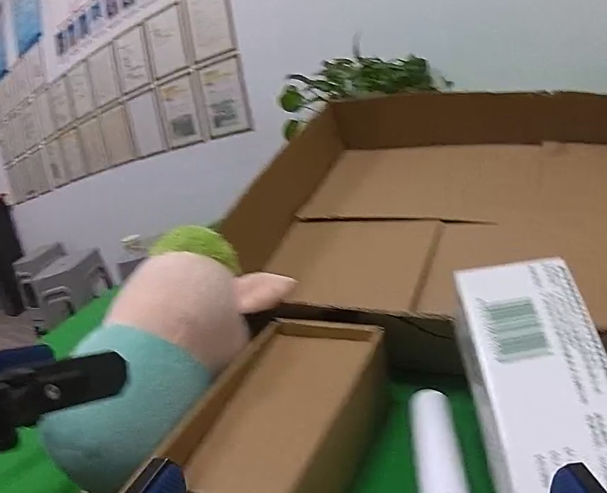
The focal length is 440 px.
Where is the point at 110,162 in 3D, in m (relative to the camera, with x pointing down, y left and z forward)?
(-0.504, 1.075, 2.250)

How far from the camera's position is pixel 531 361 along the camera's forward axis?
0.165m

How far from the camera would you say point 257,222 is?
1.370 ft

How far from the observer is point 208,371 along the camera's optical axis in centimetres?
24.5

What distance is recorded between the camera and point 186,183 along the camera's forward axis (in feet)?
6.583

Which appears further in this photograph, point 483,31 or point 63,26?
point 63,26

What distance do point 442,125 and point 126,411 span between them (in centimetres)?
48.4

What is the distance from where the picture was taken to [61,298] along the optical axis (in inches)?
72.82

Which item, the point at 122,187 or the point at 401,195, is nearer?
the point at 401,195

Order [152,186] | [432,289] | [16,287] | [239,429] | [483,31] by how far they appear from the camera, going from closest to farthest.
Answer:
1. [239,429]
2. [432,289]
3. [483,31]
4. [152,186]
5. [16,287]

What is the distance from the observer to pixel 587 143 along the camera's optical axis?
45.3 cm

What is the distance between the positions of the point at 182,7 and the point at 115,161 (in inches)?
37.00

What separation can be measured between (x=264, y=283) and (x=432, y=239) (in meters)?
0.163

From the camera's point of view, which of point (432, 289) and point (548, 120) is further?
point (548, 120)

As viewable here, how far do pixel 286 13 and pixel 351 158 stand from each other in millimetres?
1172

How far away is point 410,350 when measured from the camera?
27.9cm

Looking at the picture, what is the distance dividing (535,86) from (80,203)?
8.313 feet

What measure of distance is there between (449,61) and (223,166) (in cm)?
103.0

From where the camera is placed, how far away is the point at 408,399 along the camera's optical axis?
0.892 ft

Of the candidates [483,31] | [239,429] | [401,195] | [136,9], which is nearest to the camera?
[239,429]

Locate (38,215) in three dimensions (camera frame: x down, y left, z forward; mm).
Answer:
(-330, 2057, 2944)

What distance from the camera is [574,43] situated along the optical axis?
1013 mm

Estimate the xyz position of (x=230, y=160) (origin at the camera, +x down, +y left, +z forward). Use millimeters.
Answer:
(-371, 316, 1832)
